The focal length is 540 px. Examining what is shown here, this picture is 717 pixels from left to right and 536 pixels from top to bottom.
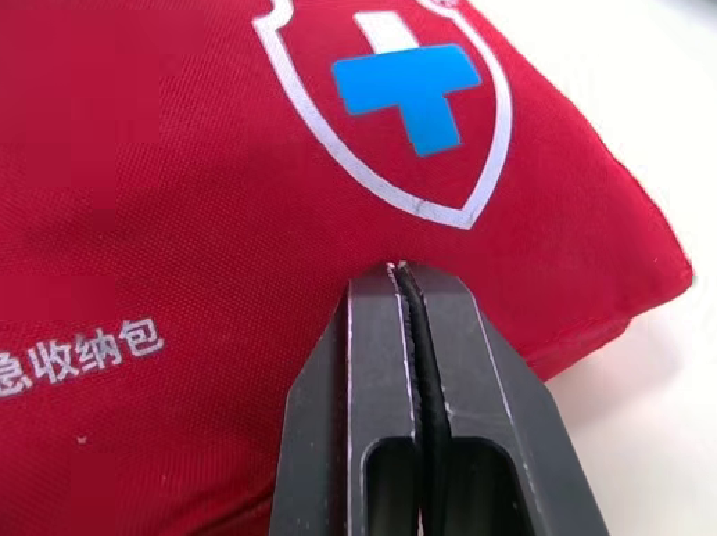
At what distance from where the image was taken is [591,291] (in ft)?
0.39

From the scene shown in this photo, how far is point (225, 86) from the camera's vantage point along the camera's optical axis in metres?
0.11

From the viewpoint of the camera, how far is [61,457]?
0.264 ft

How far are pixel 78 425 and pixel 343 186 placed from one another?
6.4 cm

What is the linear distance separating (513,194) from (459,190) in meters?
0.01

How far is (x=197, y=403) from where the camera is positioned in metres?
0.09

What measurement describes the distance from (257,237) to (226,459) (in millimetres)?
40

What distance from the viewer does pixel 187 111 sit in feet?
0.35

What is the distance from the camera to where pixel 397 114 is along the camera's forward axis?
0.385 feet

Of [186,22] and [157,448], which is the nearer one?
[157,448]

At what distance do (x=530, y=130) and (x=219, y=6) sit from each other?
77 millimetres

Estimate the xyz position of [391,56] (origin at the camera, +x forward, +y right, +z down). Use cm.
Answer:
(12.3, 0.8, -4.9)

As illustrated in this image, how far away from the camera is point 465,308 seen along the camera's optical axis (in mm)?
75

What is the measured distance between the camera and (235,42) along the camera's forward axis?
115mm

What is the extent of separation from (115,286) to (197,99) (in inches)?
1.65

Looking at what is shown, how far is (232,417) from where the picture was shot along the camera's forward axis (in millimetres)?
89

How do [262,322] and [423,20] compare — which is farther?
[423,20]

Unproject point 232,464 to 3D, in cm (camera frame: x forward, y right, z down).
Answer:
(8.5, -2.0, 3.1)

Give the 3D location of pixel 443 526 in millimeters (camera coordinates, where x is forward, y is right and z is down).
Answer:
(63, 10, 30)

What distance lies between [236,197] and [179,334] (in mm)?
28
